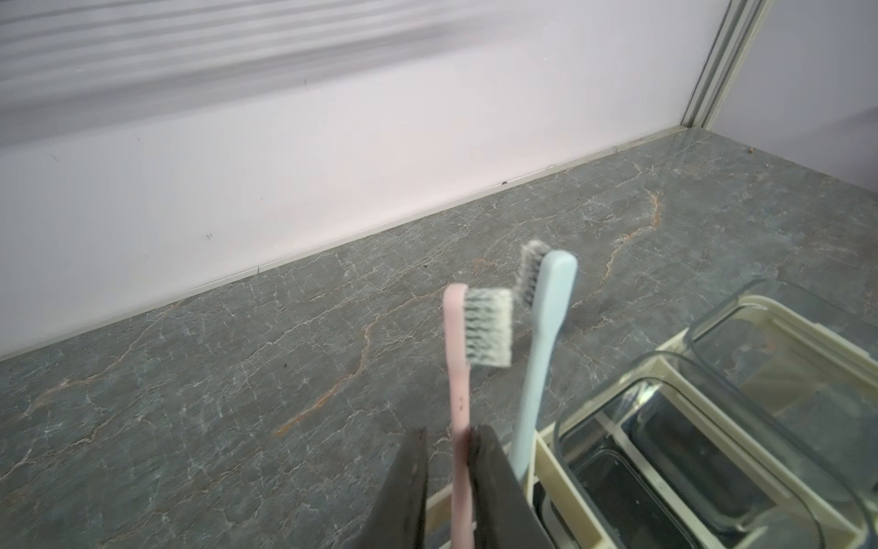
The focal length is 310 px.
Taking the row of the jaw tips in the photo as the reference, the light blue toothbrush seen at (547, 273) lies above it.
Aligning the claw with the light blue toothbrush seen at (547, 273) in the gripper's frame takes 3.0 centimeters to the right and 4.8 centimeters up.
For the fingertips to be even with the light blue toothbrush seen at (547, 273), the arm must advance 1.6 centimeters.
